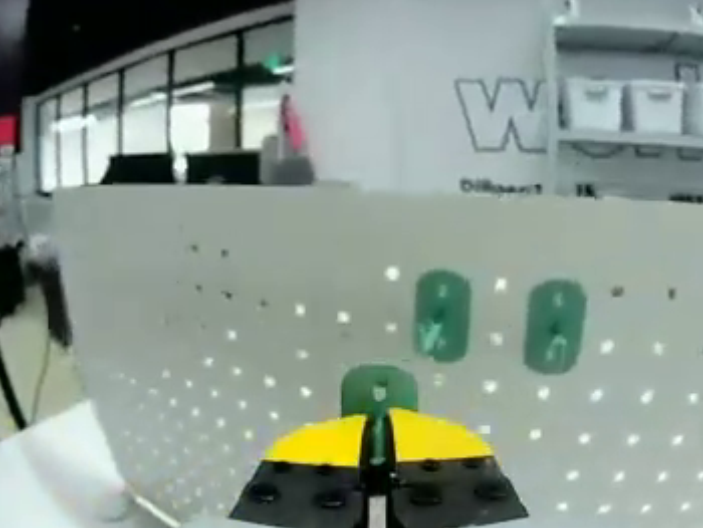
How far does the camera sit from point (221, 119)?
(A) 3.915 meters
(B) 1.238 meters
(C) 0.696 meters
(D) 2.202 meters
(A) 3.915 meters
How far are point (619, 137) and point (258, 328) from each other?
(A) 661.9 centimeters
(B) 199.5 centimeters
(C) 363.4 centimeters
(B) 199.5 centimeters
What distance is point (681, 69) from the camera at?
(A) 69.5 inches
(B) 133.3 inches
(A) 69.5 inches
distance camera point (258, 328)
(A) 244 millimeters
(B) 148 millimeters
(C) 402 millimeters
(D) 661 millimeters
(A) 244 millimeters
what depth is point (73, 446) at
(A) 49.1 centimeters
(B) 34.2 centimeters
(A) 49.1 centimeters
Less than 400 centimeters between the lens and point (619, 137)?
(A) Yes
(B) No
(A) Yes
